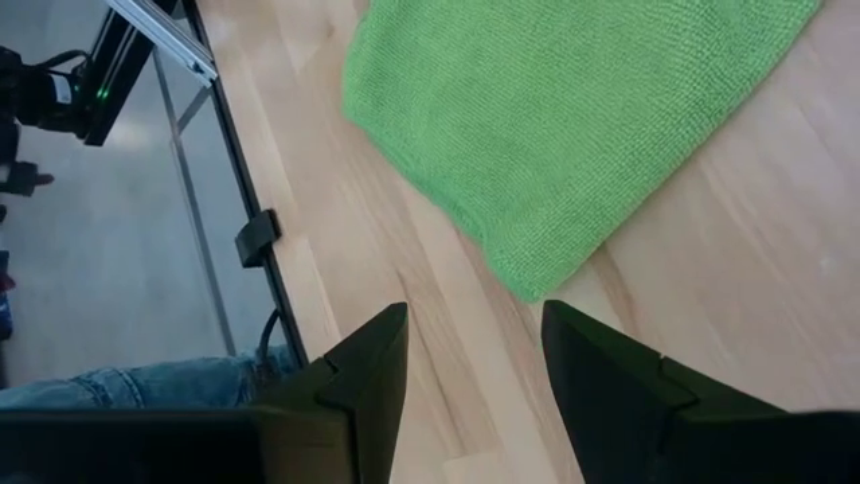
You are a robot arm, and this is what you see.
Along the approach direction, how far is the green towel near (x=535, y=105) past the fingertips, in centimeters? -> It's 12.7 cm.
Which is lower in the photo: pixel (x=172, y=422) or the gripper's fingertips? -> In the photo, pixel (x=172, y=422) appears lower than the gripper's fingertips.
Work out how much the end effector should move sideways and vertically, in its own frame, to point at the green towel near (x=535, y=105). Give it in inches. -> Shift 1.6 in right and 1.8 in up.
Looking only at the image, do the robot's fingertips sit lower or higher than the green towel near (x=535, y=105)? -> In the image, the robot's fingertips appear lower than the green towel near (x=535, y=105).
